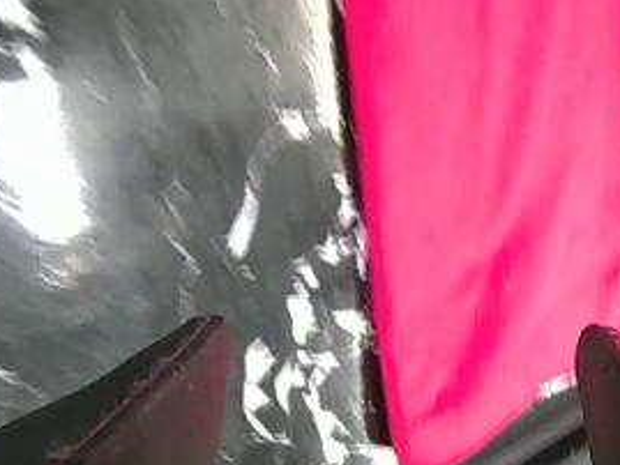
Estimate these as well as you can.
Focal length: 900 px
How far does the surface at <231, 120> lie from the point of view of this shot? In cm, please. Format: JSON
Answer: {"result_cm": 23.4}
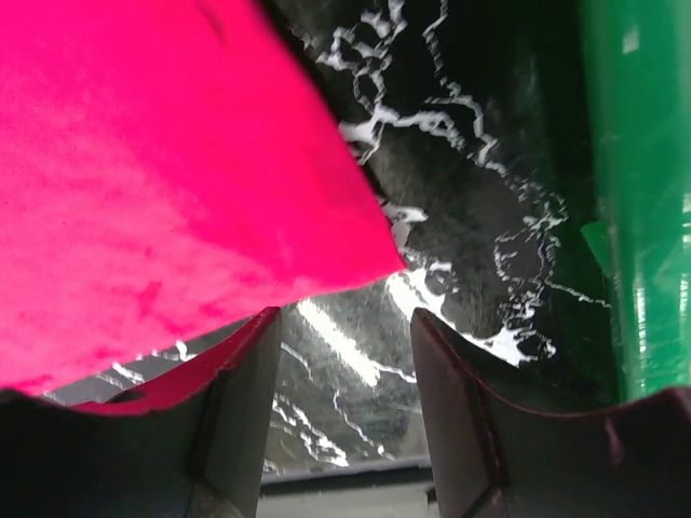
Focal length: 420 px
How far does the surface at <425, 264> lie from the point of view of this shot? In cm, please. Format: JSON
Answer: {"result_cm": 16.0}
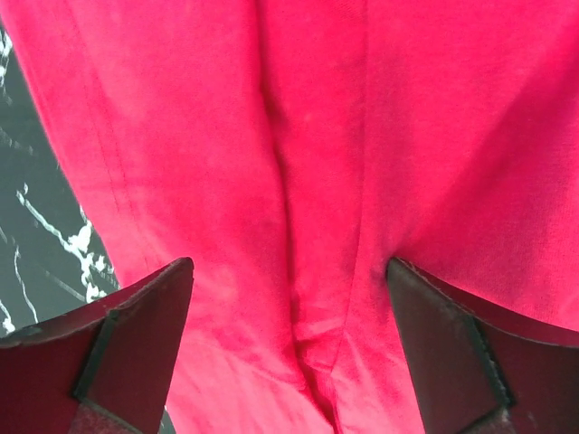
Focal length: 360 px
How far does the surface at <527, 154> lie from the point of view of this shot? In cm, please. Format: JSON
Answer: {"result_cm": 11.4}
